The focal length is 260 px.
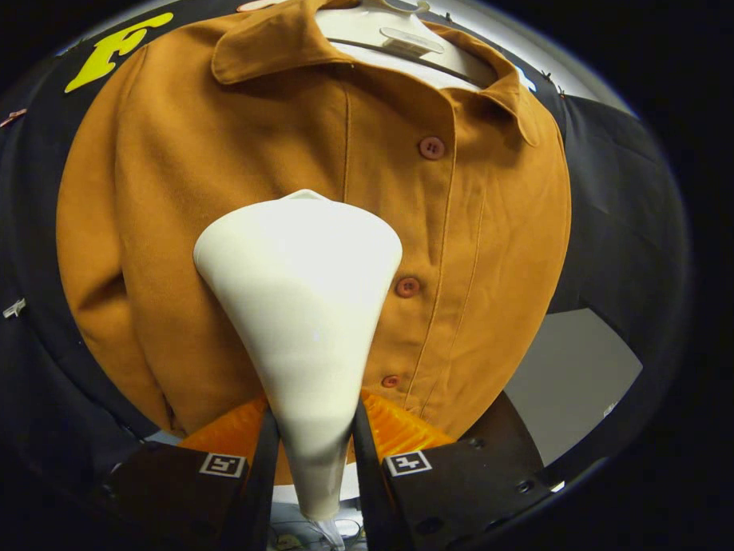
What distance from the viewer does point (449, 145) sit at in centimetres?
12.2

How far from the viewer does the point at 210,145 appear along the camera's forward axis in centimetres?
9.2

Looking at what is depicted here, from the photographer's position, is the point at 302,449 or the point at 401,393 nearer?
the point at 302,449

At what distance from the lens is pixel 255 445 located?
0.07 metres

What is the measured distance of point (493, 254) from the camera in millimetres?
166

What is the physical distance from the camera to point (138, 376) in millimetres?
116

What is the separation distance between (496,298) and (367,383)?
121mm

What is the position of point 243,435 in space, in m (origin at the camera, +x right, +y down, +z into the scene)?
(-0.047, 0.077, 0.080)

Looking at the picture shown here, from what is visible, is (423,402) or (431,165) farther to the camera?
(423,402)

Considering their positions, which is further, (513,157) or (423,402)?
(423,402)

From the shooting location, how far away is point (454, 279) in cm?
16.2

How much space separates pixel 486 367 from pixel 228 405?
222 mm

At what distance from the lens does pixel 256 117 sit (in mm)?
95

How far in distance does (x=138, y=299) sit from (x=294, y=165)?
0.12 metres

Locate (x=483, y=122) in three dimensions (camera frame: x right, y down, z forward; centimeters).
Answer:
(8.0, -10.7, 12.4)

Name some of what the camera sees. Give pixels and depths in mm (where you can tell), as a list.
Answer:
- button placket [431, 222]: 140 mm
- brown shirt [199, 222]: 103 mm
- white hanger [398, 35]
- white garment steamer [300, 303]

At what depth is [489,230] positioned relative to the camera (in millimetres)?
158

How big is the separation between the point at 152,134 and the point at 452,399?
12.75 inches
